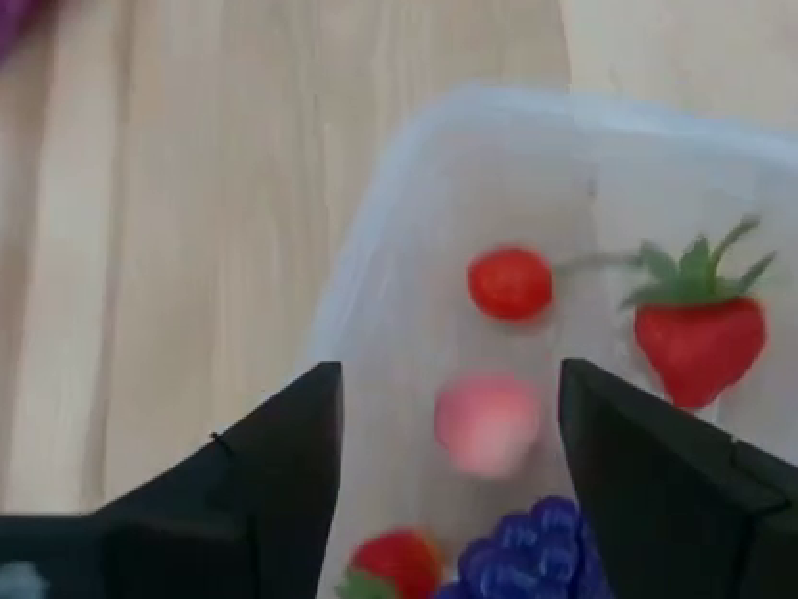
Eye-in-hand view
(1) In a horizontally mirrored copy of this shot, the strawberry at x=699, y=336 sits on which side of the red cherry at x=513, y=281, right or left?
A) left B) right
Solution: A) left
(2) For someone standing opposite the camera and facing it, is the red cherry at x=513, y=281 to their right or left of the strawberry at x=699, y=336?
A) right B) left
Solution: A) right
